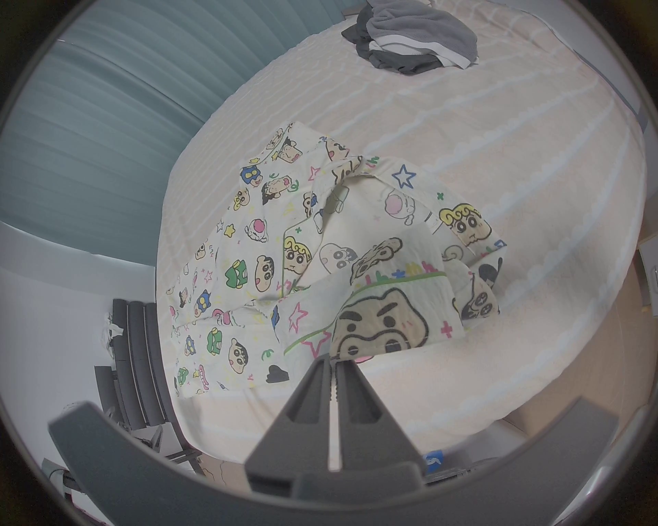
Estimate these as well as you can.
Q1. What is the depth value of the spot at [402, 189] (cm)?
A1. In this image, the depth of the spot at [402, 189] is roughly 17.0 centimetres.

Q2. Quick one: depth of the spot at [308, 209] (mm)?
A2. The spot at [308, 209] sits 222 millimetres from the camera.

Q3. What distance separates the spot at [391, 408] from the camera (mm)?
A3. Relative to the camera, the spot at [391, 408] sits at a depth of 140 millimetres.

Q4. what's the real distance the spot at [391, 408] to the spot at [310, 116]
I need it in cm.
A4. Going straight from the spot at [391, 408] to the spot at [310, 116] covers 46.7 centimetres.

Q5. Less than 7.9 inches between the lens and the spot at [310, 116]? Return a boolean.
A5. false

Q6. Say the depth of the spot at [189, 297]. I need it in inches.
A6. The depth of the spot at [189, 297] is 13.4 inches.

